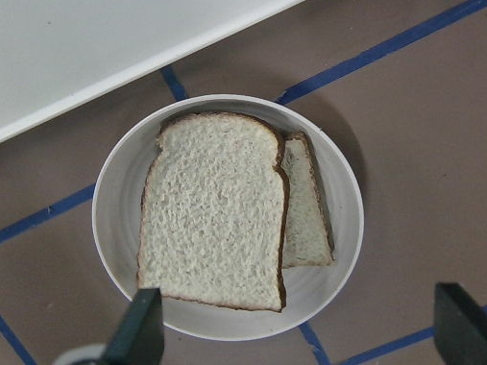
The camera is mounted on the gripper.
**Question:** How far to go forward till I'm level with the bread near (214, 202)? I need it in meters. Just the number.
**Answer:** 0.152

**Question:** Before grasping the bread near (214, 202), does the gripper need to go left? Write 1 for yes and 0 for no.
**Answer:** 1

